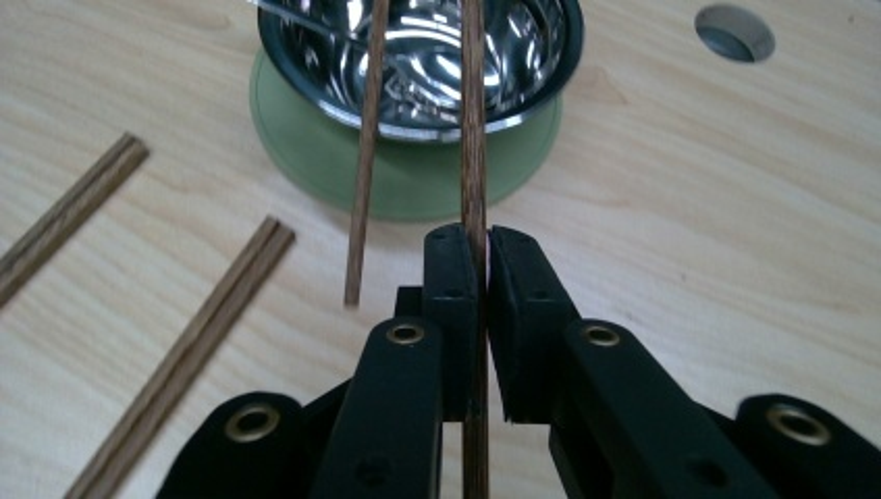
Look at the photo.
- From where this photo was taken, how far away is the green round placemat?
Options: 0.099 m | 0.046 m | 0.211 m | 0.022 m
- 0.211 m
